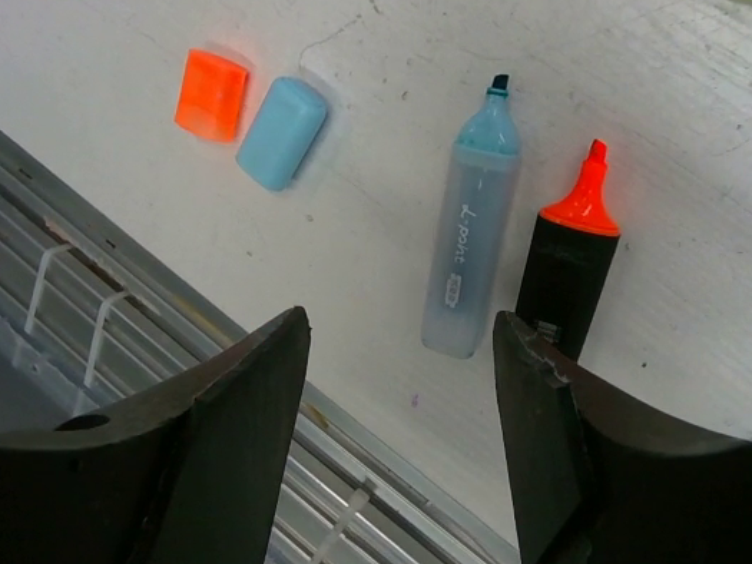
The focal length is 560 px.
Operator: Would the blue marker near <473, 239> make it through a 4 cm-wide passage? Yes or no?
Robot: yes
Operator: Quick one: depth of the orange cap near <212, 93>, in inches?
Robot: 8.8 in or so.
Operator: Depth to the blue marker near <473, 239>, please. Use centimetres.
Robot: Depth: 19.6 cm.
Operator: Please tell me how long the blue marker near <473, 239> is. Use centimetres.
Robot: It measures roughly 10.2 cm.
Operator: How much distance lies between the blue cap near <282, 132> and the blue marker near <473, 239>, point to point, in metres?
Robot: Close to 0.082 m.
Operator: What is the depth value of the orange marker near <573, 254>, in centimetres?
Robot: 18.3 cm, roughly.
